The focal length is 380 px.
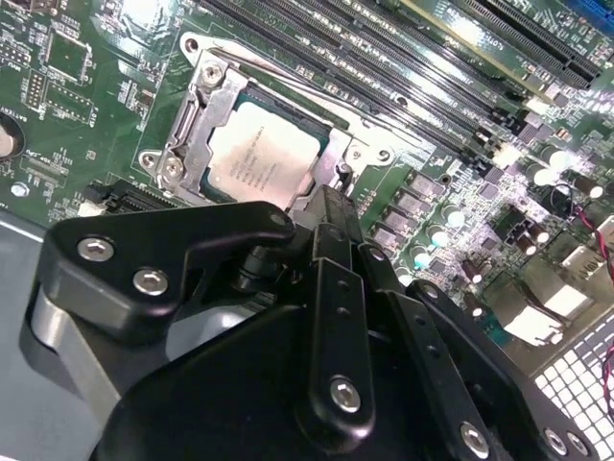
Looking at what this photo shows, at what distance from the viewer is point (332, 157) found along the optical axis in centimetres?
16.8

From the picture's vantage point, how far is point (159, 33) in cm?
15.5

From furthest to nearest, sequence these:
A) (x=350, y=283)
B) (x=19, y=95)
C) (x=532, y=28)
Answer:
(x=19, y=95) → (x=532, y=28) → (x=350, y=283)

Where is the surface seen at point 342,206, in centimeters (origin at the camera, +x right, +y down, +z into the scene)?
(1.5, -0.9, 15.5)

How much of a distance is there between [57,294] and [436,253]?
0.174 m

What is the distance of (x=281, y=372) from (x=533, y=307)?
0.157 metres

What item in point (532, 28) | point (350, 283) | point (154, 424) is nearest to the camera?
point (154, 424)

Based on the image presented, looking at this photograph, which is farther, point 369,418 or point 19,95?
point 19,95

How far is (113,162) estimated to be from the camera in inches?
7.16

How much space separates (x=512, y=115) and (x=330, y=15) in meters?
0.083

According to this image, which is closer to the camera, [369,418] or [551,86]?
[369,418]

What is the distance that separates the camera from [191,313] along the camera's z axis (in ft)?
0.316

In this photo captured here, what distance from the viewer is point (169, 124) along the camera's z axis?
17.3 cm

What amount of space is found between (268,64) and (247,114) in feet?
0.073

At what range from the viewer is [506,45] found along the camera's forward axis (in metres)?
0.152

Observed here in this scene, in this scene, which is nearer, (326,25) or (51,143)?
(326,25)

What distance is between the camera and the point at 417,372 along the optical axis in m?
0.078

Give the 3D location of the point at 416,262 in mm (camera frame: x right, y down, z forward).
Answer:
(56, 17, 192)

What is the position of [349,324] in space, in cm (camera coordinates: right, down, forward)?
(0.9, 2.0, 8.0)

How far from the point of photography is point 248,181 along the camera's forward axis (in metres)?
0.176

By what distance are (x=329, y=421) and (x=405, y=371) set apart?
0.030 m

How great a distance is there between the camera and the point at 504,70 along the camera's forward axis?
0.156m
